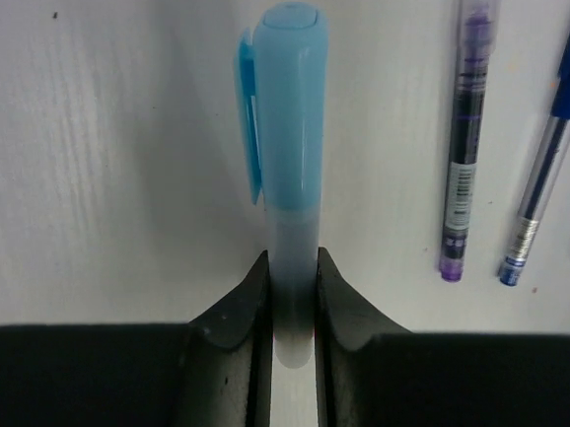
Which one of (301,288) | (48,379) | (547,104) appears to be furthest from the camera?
(547,104)

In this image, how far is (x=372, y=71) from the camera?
0.438 ft

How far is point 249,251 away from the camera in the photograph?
0.486 ft

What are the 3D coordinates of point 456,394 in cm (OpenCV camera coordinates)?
(1.4, 1.5, 3.1)

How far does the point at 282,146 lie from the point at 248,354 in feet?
0.128

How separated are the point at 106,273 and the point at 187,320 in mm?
36

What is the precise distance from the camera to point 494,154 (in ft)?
0.535

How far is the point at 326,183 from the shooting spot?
14.6cm

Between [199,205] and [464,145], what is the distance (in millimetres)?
104

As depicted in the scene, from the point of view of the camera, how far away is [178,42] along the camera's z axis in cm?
11.4

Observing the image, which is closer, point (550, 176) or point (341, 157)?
point (341, 157)

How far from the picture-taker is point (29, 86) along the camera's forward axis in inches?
4.25

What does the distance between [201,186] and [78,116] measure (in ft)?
0.138

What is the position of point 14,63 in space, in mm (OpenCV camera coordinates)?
(-73, -41, 105)

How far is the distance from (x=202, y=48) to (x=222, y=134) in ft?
0.088

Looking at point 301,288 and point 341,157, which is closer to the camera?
point 301,288

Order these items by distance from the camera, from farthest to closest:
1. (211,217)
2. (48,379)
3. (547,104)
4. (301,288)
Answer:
(547,104) > (211,217) > (301,288) > (48,379)

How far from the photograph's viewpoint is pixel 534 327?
22.3cm

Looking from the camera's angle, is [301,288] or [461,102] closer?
[301,288]

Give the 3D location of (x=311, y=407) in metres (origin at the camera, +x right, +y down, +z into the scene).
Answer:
(0.013, 0.097, 0.193)

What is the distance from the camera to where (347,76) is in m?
0.132

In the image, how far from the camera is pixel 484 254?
0.185m

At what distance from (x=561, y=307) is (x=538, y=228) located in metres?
0.068
